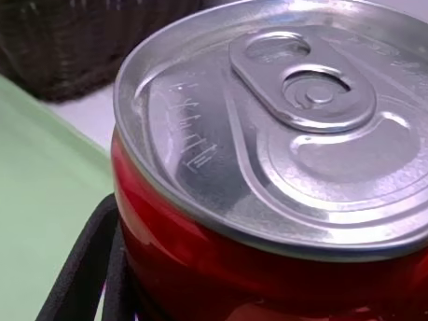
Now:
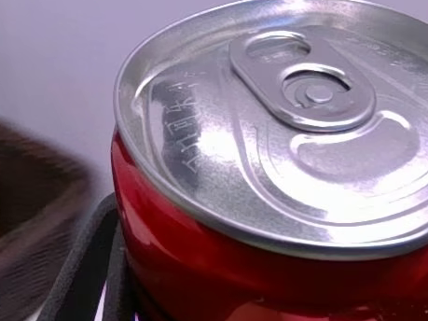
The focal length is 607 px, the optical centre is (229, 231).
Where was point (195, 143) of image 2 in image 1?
moved
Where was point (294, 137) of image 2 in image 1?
moved
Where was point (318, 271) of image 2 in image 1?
on the gripper
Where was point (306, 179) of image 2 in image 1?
moved
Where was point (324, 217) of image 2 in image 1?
moved
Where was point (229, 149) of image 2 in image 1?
moved
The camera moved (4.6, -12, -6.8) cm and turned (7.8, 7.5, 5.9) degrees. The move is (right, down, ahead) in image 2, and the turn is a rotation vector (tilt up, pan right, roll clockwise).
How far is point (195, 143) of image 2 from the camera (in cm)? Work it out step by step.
Match in image 1: it moved, so can't triangulate
Depth: about 9.2 cm
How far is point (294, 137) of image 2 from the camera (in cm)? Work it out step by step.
Match in image 1: it moved, so can't triangulate
Depth: about 9.3 cm
